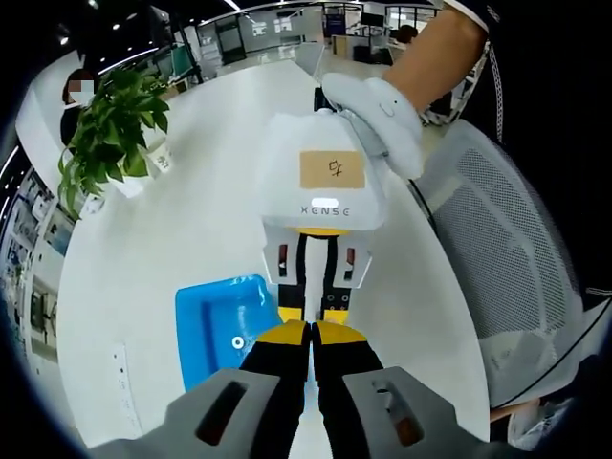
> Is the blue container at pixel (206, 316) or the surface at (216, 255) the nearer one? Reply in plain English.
Going with the blue container at pixel (206, 316).
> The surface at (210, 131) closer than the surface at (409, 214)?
no
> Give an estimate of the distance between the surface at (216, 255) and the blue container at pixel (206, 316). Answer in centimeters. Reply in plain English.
Best guess: 9.6 centimetres.
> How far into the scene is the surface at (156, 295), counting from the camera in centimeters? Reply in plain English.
Somewhere near 25.6 centimetres.
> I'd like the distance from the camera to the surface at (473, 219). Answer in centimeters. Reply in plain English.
Roughly 24.3 centimetres.
